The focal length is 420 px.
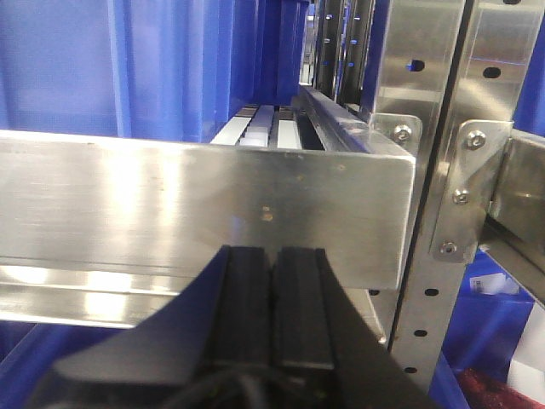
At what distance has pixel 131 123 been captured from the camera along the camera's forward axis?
0.23 metres

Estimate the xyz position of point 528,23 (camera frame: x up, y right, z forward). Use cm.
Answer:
(11.1, 18.2, 28.9)

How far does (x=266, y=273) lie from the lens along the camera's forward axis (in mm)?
95

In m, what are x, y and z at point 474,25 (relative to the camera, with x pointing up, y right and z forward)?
(0.110, 0.146, 0.292)

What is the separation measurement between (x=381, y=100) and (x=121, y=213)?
206 mm

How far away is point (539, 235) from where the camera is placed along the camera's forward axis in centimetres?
29.5

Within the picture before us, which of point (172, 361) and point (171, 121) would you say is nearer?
point (172, 361)

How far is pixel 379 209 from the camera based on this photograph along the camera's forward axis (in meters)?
0.21

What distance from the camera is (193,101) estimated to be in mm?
243

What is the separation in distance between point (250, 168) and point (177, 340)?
0.14 meters

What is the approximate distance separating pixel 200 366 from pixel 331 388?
20mm

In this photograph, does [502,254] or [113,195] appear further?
[502,254]

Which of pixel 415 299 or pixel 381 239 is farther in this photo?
pixel 415 299

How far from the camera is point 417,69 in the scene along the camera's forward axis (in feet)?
1.00

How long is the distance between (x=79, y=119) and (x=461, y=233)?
0.30 m

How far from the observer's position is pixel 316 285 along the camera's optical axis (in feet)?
0.30

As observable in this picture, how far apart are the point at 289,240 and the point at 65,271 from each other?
4.66 inches

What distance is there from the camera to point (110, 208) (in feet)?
0.68

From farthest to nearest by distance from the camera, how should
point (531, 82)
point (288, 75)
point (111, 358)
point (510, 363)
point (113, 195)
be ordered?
point (510, 363), point (288, 75), point (531, 82), point (113, 195), point (111, 358)

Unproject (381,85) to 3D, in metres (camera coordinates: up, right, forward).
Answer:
(0.073, 0.088, 0.309)

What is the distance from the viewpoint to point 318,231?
0.691 ft

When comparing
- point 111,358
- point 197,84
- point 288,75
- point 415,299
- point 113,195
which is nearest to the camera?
point 111,358

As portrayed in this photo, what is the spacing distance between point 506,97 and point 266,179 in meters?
0.23
